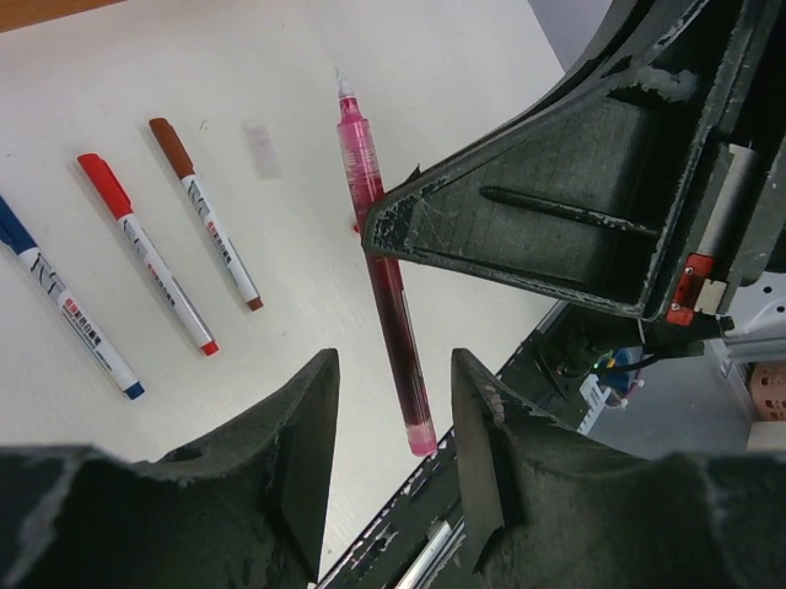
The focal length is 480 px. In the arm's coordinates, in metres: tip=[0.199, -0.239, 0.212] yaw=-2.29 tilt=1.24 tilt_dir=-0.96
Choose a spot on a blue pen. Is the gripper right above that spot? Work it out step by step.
Blue pen: at (15, 236)
Going straight down, the gripper lands at: (392, 355)
Gap right in the image ≈ -0.121 m
Gap up in the image ≈ 0.079 m
Image right, in the arm's axes = (cos(yaw), sin(yaw)) = (cos(-2.29), sin(-2.29)) = (-0.659, -0.752)
Image up, in the arm's axes = (-sin(yaw), cos(yaw)) = (0.752, -0.659)
Move = gap right × image right + gap up × image up = -0.121 × (-0.659, -0.752) + 0.079 × (0.752, -0.659) = (0.139, 0.039) m
Target = tip + move = (0.199, -0.239) + (0.139, 0.039) = (0.338, -0.200) m
Length of the move = √(0.139² + 0.039²) = 0.144 m
Lined up (within 0.02 m)? 0.144 ≥ 0.02, so no
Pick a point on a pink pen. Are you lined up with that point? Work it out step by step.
Pink pen: at (361, 166)
Going straight down, the gripper lands at: (392, 355)
Gap right in the image ≈ -0.024 m
Gap up in the image ≈ 0.048 m
Image right, in the arm's axes = (cos(yaw), sin(yaw)) = (cos(-2.29), sin(-2.29)) = (-0.659, -0.752)
Image up, in the arm's axes = (-sin(yaw), cos(yaw)) = (0.752, -0.659)
Move = gap right × image right + gap up × image up = -0.024 × (-0.659, -0.752) + 0.048 × (0.752, -0.659) = (0.052, -0.014) m
Target = tip + move = (0.199, -0.239) + (0.052, -0.014) = (0.251, -0.253) m
Length of the move = √(0.052² + (-0.014)²) = 0.054 m
Lined up (within 0.02 m)? 0.054 ≥ 0.02, so no
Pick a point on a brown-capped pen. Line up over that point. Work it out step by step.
Brown-capped pen: at (170, 144)
Going straight down, the gripper lands at: (392, 355)
Gap right in the image ≈ -0.053 m
Gap up in the image ≈ 0.159 m
Image right, in the arm's axes = (cos(yaw), sin(yaw)) = (cos(-2.29), sin(-2.29)) = (-0.659, -0.752)
Image up, in the arm's axes = (-sin(yaw), cos(yaw)) = (0.752, -0.659)
Move = gap right × image right + gap up × image up = -0.053 × (-0.659, -0.752) + 0.159 × (0.752, -0.659) = (0.154, -0.065) m
Target = tip + move = (0.199, -0.239) + (0.154, -0.065) = (0.353, -0.304) m
Length of the move = √(0.154² + (-0.065)²) = 0.167 m
Lined up before moving (within 0.02 m)? 0.167 ≥ 0.02, so no
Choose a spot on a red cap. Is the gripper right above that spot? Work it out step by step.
Red cap: at (96, 168)
Going straight down, the gripper lands at: (392, 355)
Gap right in the image ≈ -0.091 m
Gap up in the image ≈ 0.129 m
Image right, in the arm's axes = (cos(yaw), sin(yaw)) = (cos(-2.29), sin(-2.29)) = (-0.659, -0.752)
Image up, in the arm's axes = (-sin(yaw), cos(yaw)) = (0.752, -0.659)
Move = gap right × image right + gap up × image up = -0.091 × (-0.659, -0.752) + 0.129 × (0.752, -0.659) = (0.157, -0.017) m
Target = tip + move = (0.199, -0.239) + (0.157, -0.017) = (0.356, -0.256) m
Length of the move = √(0.157² + (-0.017)²) = 0.158 m
Lined up (within 0.02 m)? 0.158 ≥ 0.02, so no
